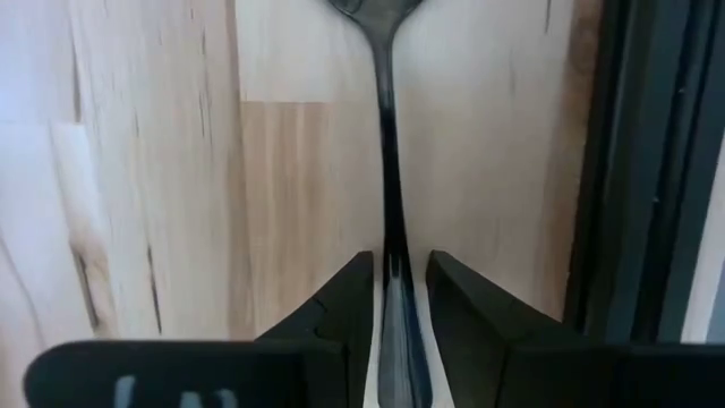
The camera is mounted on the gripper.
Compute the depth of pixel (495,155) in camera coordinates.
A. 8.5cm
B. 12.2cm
A. 8.5cm

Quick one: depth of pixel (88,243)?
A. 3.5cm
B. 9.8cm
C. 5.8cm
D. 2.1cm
B. 9.8cm

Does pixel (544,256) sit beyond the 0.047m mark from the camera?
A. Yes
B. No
A. Yes

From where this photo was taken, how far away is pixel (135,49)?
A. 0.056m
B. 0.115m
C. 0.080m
C. 0.080m

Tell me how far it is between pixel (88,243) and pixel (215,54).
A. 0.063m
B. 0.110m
A. 0.063m

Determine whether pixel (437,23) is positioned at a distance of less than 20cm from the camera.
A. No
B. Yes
B. Yes

